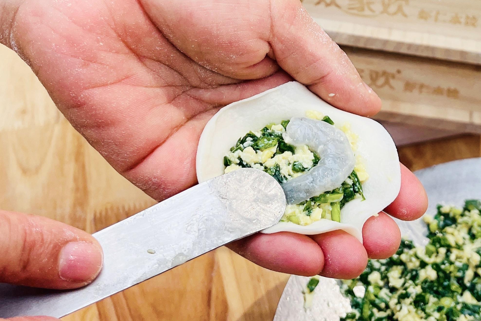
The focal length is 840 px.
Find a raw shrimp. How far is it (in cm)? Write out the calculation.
Position in the image: (328, 158)
Endpoints: (311, 197), (324, 122)
Span in pixels = sqrt((324 - 311)^2 + (197 - 122)^2) = 76 px
True span ≈ 3.3 cm
Depth = focal length * true span / span in pixels = 840 * 3.3 / 76 = 36.5 cm
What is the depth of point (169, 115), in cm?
39.7
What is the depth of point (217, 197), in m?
0.337
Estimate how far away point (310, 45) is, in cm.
38.6
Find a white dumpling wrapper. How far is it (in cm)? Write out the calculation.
Position in the image: (300, 105)
Endpoints: (212, 117), (398, 186)
Span in pixels = sqrt((398 - 212)^2 + (186 - 117)^2) = 198 px
True span ≈ 9.2 cm
Depth = focal length * true span / span in pixels = 840 * 9.2 / 198 = 39.0 cm
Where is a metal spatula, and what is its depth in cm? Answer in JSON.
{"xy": [149, 244], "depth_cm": 31.1}
